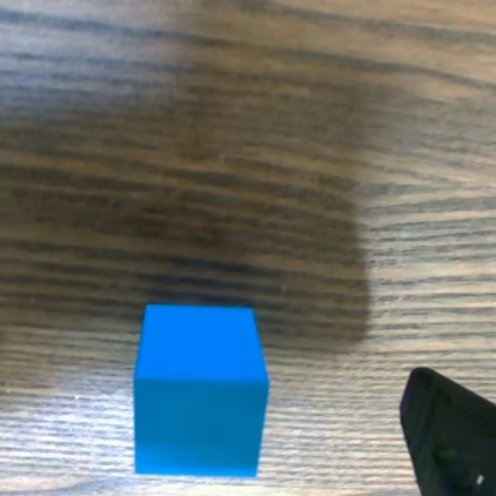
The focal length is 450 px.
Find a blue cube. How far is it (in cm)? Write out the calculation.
Pixel: (200, 393)
Opposite edges: (134, 390), (269, 390)
Size in pixels = 269 - 134 = 135 px
True size: about 2.5 cm
Depth = focal length * true size / size in pixels = 450 * 2.5 / 135 = 8.3 cm
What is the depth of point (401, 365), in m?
0.115
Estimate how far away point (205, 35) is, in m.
0.085
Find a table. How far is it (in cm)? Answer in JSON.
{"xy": [441, 166], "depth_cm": 9.5}
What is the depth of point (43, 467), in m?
0.127
